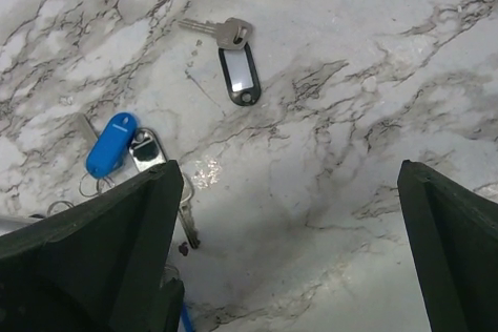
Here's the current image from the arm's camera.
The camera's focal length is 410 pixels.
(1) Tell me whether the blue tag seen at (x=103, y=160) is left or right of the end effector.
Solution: left
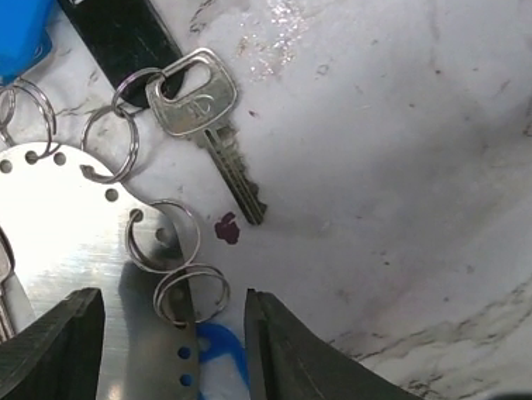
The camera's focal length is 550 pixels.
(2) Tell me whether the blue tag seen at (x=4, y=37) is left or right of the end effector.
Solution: left
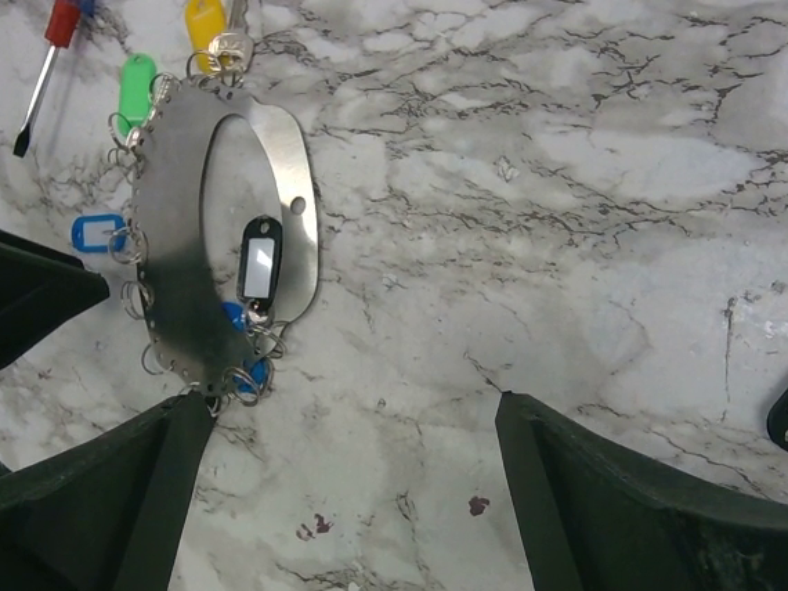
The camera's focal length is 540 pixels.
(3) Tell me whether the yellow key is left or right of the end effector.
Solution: left
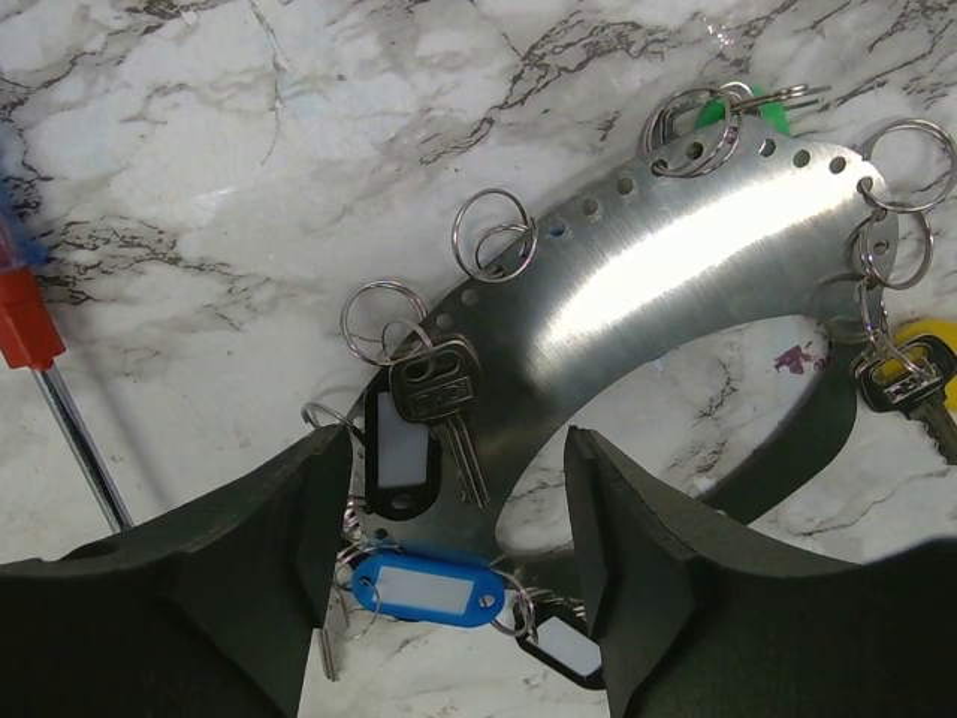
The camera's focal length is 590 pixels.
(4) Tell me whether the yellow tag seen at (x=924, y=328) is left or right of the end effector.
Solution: right
